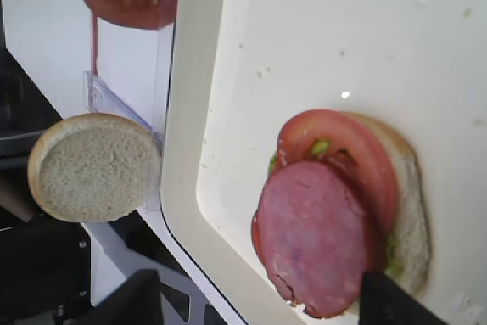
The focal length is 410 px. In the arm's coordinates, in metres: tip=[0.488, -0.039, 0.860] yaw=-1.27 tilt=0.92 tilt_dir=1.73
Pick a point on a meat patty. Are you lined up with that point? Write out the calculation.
Meat patty: pixel (316, 234)
Spot straight below the gripper: (374, 255)
Error right in the image ≈ -0.022 m
Error up in the image ≈ 0.003 m
Image right, in the arm's axes = (cos(yaw), sin(yaw)) = (cos(-1.27), sin(-1.27)) = (0.296, -0.955)
Image up, in the arm's axes = (-sin(yaw), cos(yaw)) = (0.955, 0.296)
Move = error right × image right + error up × image up = -0.022 × (0.296, -0.955) + 0.003 × (0.955, 0.296) = (-0.004, 0.022) m
Target = tip + move = (0.488, -0.039) + (-0.004, 0.022) = (0.484, -0.017) m
Length of the move = √((-0.004)² + 0.022²) = 0.022 m
Lined up (within 0.02 m)? 0.022 ≥ 0.02, so no
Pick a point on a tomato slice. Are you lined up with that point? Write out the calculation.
Tomato slice: pixel (354, 151)
Spot straight below the gripper: (374, 255)
Error right in the image ≈ -0.016 m
Error up in the image ≈ 0.035 m
Image right, in the arm's axes = (cos(yaw), sin(yaw)) = (cos(-1.27), sin(-1.27)) = (0.296, -0.955)
Image up, in the arm's axes = (-sin(yaw), cos(yaw)) = (0.955, 0.296)
Move = error right × image right + error up × image up = -0.016 × (0.296, -0.955) + 0.035 × (0.955, 0.296) = (0.029, 0.026) m
Target = tip + move = (0.488, -0.039) + (0.029, 0.026) = (0.517, -0.013) m
Length of the move = √(0.029² + 0.026²) = 0.039 m
Lined up (within 0.02 m)? 0.039 ≥ 0.02, so no
